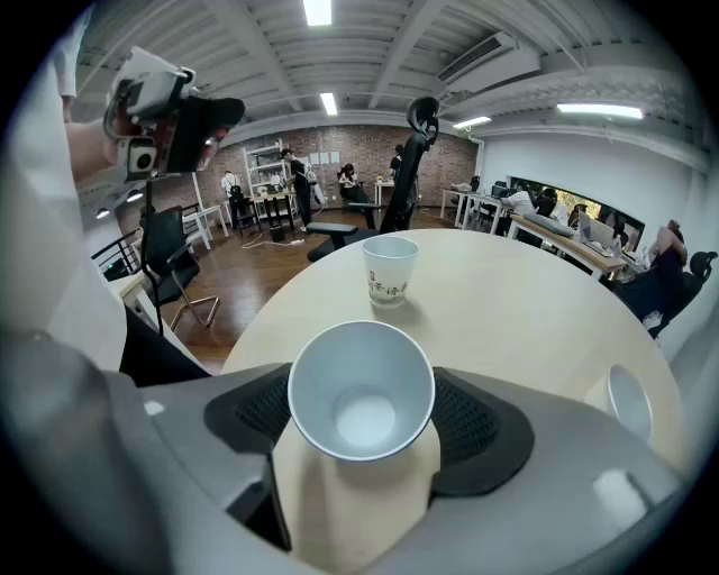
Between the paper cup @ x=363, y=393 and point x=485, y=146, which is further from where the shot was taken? point x=485, y=146
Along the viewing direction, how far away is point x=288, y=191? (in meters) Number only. 2.88
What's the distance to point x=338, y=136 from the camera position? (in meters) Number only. 3.56
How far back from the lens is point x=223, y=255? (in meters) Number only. 2.34
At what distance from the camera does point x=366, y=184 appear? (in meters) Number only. 4.25
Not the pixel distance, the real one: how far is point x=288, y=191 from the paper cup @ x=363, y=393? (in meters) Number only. 3.63
